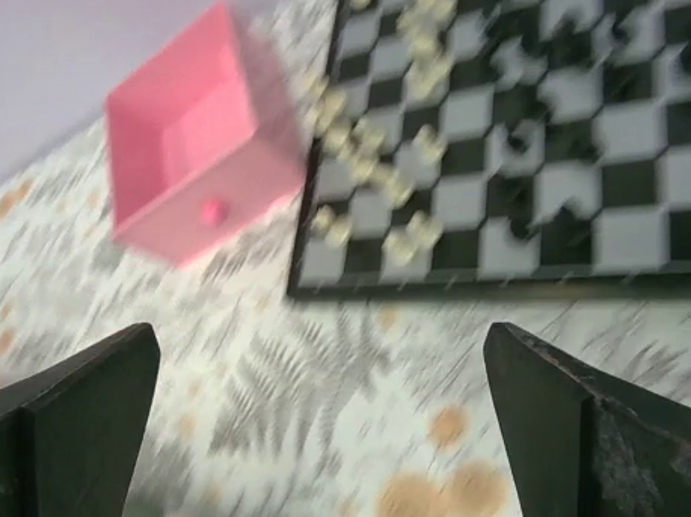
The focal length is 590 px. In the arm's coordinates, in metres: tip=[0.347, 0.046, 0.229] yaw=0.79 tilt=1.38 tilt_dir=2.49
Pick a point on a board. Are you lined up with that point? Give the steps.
Board: at (666, 190)
Where the gripper would land if lowered straight down: (547, 452)
Offset right in the image: about 0.086 m
Offset up in the image: about 0.119 m
Image right, in the arm's axes = (cos(yaw), sin(yaw)) = (cos(0.79), sin(0.79)) = (0.704, 0.710)
Image up, in the arm's axes = (-sin(yaw), cos(yaw)) = (-0.710, 0.704)
Move = offset right * image right + offset up * image up = 0.086 * (0.704, 0.710) + 0.119 * (-0.710, 0.704) = (-0.024, 0.145) m
New position = tip + move = (0.347, 0.046) + (-0.024, 0.145) = (0.323, 0.191) m
Length of the move = sqrt((-0.024)^2 + 0.145^2) = 0.147 m
Lined up (within 0.02 m)? 0.147 >= 0.02, so no
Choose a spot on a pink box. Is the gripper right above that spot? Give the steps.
Pink box: at (202, 128)
Where the gripper would land if lowered straight down: (547, 452)
Offset right in the image: about -0.259 m
Offset up in the image: about 0.317 m
Image right, in the arm's axes = (cos(yaw), sin(yaw)) = (cos(0.79), sin(0.79)) = (0.704, 0.710)
Image up, in the arm's axes = (-sin(yaw), cos(yaw)) = (-0.710, 0.704)
Move = offset right * image right + offset up * image up = -0.259 * (0.704, 0.710) + 0.317 * (-0.710, 0.704) = (-0.407, 0.039) m
New position = tip + move = (0.347, 0.046) + (-0.407, 0.039) = (-0.060, 0.085) m
Length of the move = sqrt((-0.407)^2 + 0.039^2) = 0.409 m
Lined up (within 0.02 m)? 0.409 >= 0.02, so no
